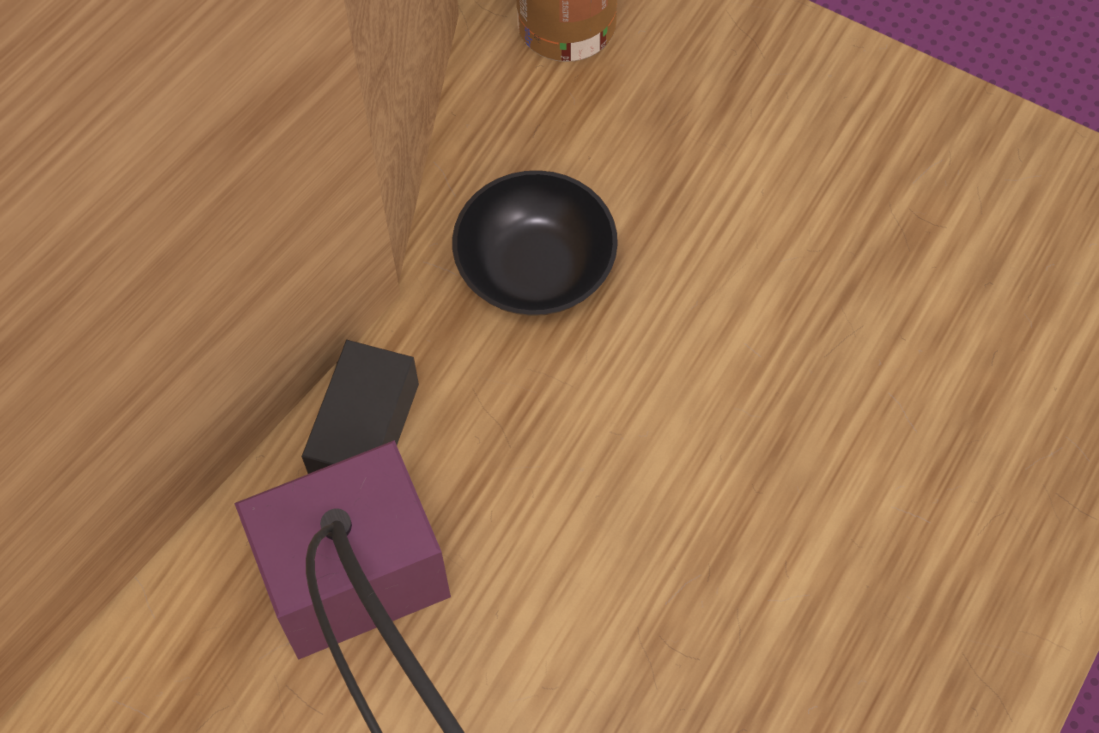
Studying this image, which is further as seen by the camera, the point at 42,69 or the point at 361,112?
the point at 361,112

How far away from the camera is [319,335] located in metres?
1.023

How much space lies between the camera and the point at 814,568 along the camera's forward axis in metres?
1.010

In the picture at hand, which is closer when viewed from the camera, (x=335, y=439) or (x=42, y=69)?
(x=42, y=69)

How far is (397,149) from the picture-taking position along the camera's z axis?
40.51 inches

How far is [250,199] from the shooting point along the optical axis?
861 mm

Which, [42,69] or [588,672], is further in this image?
[588,672]

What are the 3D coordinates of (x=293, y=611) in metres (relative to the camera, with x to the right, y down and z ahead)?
(-0.134, 0.128, 0.921)

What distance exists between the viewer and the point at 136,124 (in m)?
0.743

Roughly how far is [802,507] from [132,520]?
38.1 cm

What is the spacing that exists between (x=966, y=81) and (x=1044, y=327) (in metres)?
0.183

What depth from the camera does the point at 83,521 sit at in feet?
3.010

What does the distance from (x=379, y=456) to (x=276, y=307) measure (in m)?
0.098

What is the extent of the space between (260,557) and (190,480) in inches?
3.49

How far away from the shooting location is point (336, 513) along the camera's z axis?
0.937 metres

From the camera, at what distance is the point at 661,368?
1.066m

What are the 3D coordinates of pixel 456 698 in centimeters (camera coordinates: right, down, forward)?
(-5.2, 18.5, 98.0)

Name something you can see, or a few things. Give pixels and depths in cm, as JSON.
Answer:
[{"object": "box", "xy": [361, 404], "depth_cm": 101.5}]
